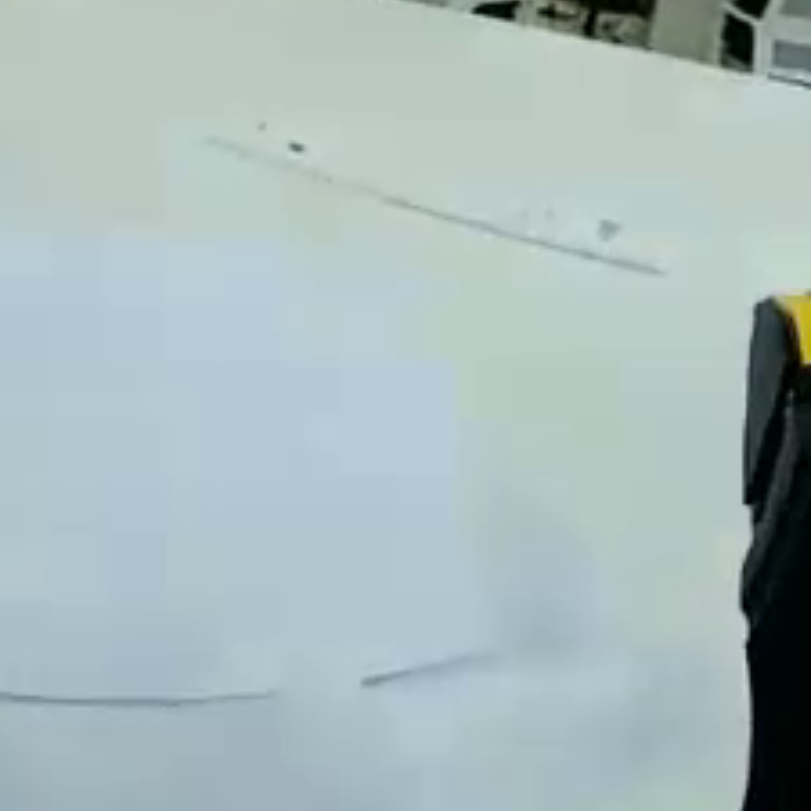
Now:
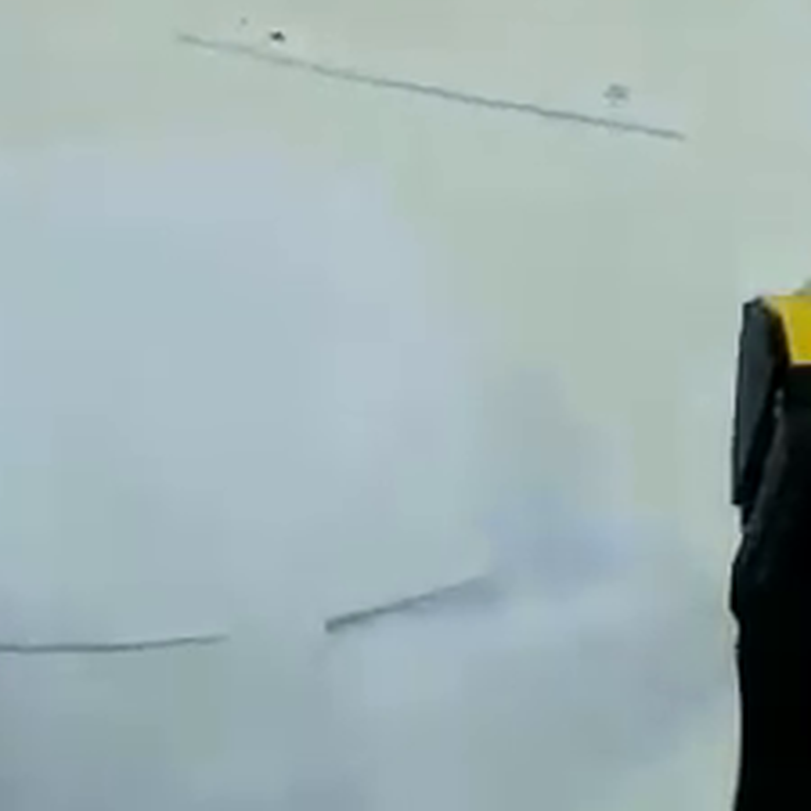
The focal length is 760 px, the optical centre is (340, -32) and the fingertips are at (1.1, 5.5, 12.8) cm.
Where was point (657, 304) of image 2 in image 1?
[643, 429]
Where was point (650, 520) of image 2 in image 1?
[641, 618]
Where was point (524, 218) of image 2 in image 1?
[521, 343]
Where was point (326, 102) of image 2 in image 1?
[329, 208]
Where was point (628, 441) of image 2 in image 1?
[618, 548]
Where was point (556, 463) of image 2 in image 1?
[549, 565]
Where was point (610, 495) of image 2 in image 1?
[602, 596]
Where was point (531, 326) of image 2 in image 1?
[530, 444]
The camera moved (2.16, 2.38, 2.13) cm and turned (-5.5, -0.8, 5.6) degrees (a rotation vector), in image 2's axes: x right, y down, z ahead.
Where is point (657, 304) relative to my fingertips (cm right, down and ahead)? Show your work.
In image 1: (643, 429)
Lens distortion: too large to triangulate
Estimated depth ≈ 21.9 cm
Right of the camera ≈ 10.6 cm
Down from the camera ≈ 11.2 cm
From the fingertips = (right, down, depth) - fingertips = (10.6, 11.2, 21.9) - (1.1, 5.5, 12.8) = (9.5, 5.7, 9.1) cm
Between the fingers? no
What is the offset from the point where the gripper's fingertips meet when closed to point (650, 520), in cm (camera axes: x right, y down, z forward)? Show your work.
In image 1: (641, 618)
Lens distortion: too large to triangulate
Estimated depth ≈ 13.3 cm
Right of the camera ≈ 7.3 cm
Down from the camera ≈ 13.1 cm
From the fingertips = (right, down, depth) - fingertips = (7.3, 13.1, 13.3) - (1.1, 5.5, 12.8) = (6.2, 7.6, 0.5) cm
Between the fingers? no
